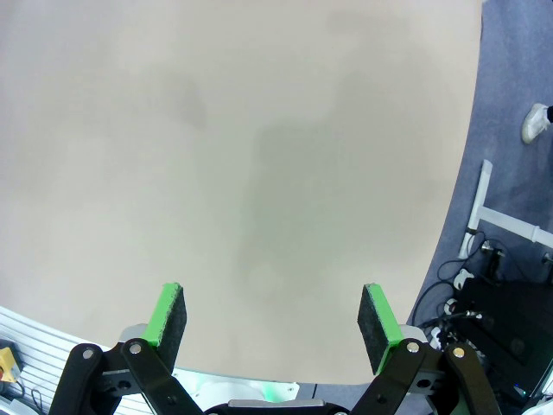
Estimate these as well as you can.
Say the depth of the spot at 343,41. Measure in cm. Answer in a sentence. The camera is separated from the spot at 343,41 by 28.6 centimetres.
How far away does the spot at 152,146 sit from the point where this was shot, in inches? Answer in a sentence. From where the picture was taken, the spot at 152,146 is about 11.2 inches away.
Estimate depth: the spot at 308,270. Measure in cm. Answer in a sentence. The depth of the spot at 308,270 is 33.5 centimetres.
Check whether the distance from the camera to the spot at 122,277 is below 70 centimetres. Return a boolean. true
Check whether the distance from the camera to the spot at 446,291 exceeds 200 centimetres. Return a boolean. false
